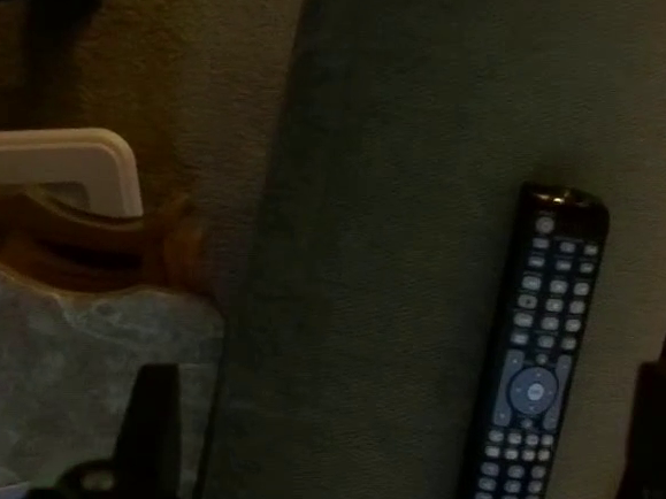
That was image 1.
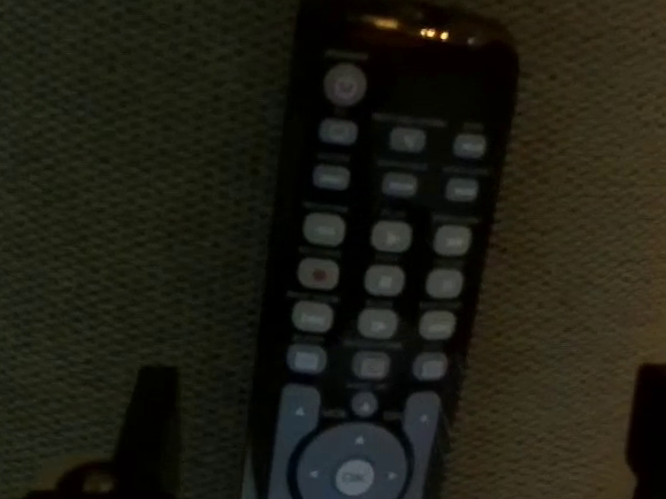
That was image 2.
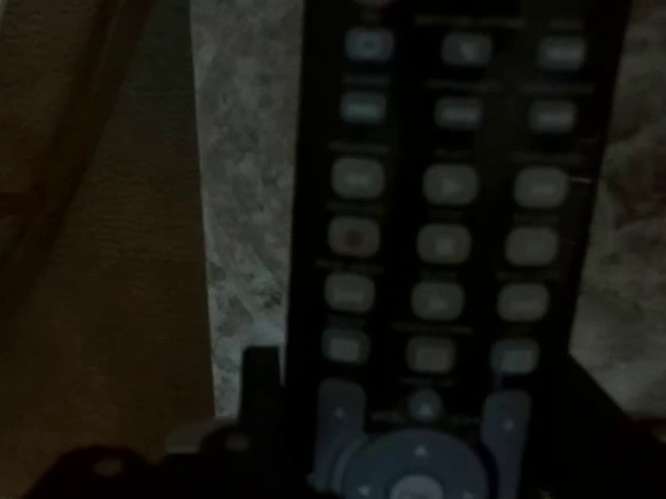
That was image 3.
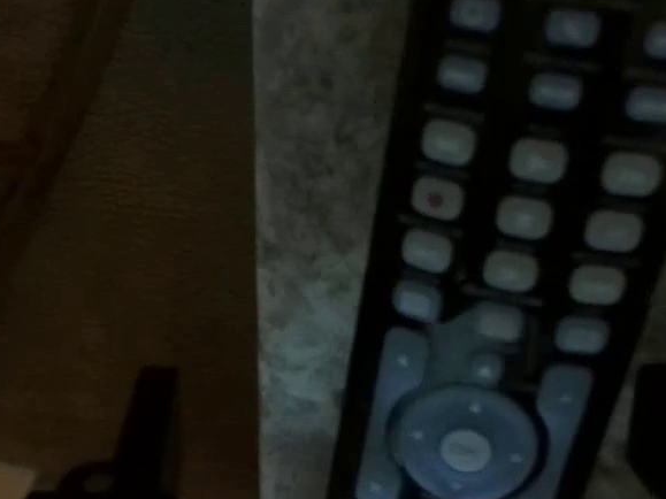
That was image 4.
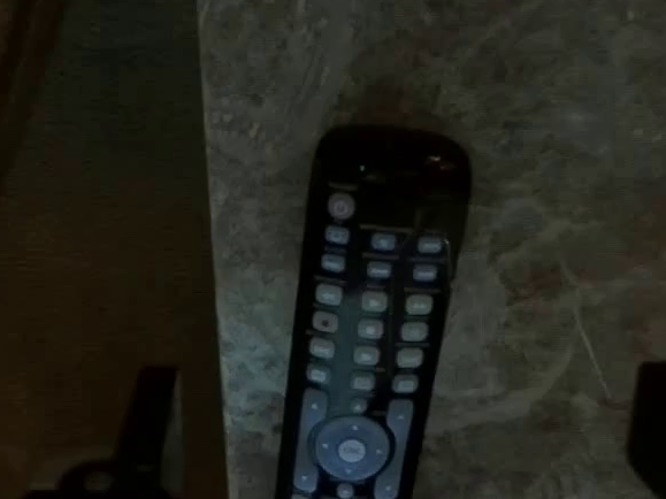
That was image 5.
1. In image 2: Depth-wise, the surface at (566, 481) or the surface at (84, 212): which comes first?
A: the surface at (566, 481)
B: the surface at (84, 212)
B
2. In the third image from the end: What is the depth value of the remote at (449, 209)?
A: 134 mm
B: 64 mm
A
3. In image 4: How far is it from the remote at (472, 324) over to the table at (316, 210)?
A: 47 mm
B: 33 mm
A
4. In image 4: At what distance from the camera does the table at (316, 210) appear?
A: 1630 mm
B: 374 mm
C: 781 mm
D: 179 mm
D
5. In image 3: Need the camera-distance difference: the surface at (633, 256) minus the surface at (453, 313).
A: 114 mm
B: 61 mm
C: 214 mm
B
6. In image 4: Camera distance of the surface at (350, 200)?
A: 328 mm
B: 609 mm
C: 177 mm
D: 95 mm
C
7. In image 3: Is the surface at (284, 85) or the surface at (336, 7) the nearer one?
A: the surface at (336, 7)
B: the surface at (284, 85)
A
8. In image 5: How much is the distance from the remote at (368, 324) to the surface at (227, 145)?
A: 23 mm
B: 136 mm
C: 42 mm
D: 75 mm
D
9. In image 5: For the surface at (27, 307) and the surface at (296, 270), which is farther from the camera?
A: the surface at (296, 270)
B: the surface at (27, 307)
B
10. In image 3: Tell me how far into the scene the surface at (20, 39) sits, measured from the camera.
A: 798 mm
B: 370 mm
A
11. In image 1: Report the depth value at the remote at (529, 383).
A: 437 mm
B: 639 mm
A
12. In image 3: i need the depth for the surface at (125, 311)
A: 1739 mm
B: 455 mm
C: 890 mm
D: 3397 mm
C
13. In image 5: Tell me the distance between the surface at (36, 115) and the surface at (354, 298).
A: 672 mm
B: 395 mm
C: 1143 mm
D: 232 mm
A
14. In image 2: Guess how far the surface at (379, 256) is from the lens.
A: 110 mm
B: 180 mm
B
